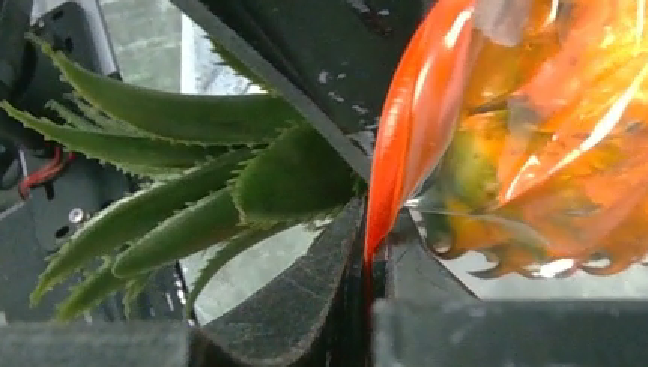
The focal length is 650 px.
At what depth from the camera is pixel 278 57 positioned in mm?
130

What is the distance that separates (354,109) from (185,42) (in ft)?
1.234

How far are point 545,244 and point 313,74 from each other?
0.056 meters

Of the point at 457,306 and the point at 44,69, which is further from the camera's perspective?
the point at 44,69

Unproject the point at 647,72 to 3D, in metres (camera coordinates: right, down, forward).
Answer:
(0.060, -0.020, 0.113)

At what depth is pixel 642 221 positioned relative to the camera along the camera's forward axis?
11.8cm

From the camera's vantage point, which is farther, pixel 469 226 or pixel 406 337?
pixel 469 226

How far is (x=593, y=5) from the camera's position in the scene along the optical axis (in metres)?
0.116

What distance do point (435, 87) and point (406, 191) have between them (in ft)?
0.063

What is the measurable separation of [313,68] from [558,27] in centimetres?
4.9

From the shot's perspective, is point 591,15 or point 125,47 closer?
point 591,15

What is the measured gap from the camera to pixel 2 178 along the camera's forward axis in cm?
49.3

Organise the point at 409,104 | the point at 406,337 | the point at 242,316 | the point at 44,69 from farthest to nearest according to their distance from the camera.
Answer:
the point at 44,69 > the point at 409,104 > the point at 242,316 > the point at 406,337

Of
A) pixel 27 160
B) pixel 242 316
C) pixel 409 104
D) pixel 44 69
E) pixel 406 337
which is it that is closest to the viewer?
pixel 406 337

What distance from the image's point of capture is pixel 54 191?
1.541ft

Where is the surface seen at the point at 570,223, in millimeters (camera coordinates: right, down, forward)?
(46, 7, 118)

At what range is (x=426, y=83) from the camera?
11.4 cm

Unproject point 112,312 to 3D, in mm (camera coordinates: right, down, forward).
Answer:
(-129, 78, 428)

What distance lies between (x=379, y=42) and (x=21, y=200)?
419 millimetres

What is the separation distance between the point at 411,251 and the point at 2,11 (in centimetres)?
35.4

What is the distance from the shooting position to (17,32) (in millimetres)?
396

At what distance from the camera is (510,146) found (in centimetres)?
11.7

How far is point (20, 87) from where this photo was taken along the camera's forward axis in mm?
418
